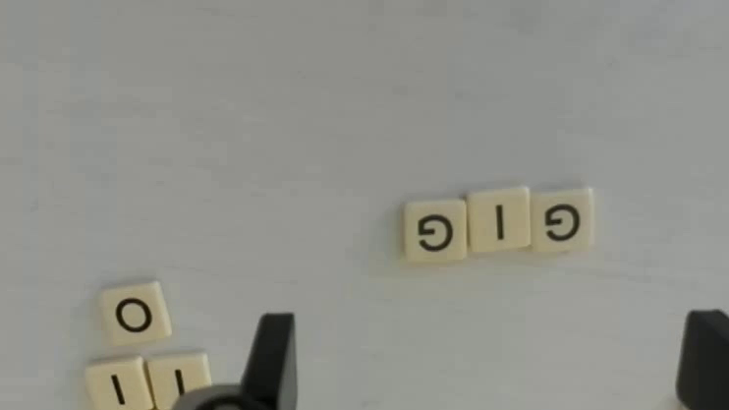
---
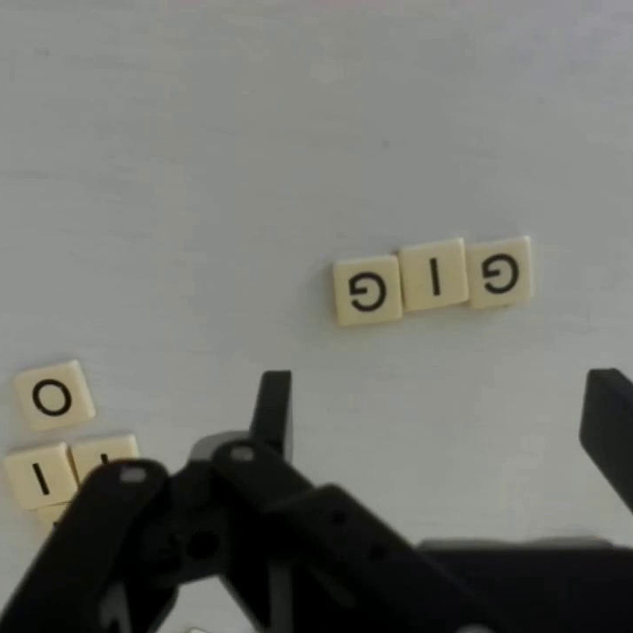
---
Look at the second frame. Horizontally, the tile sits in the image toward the left.
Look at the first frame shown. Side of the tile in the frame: left.
